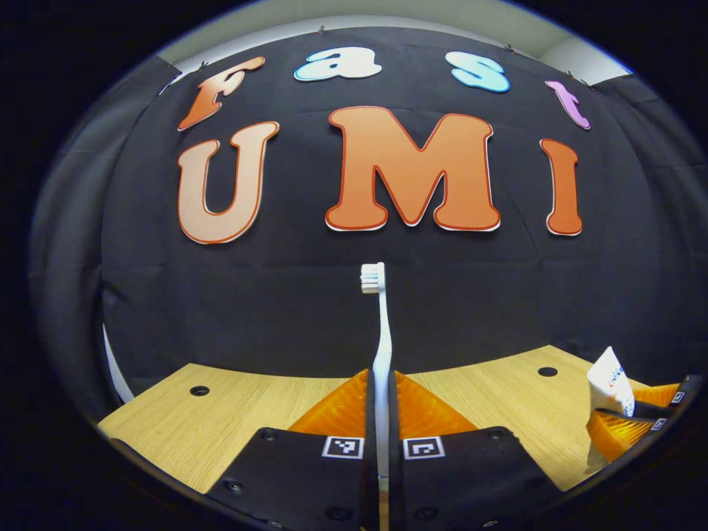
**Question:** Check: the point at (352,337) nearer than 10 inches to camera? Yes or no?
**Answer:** no

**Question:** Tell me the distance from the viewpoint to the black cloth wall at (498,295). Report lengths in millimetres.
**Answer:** 514 millimetres

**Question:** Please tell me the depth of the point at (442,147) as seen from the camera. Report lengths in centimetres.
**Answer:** 45.3 centimetres

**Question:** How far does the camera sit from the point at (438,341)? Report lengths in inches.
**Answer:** 21.2 inches

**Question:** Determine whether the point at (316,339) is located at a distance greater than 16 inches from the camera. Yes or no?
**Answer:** yes

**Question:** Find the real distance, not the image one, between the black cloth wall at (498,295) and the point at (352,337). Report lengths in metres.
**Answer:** 0.389 metres

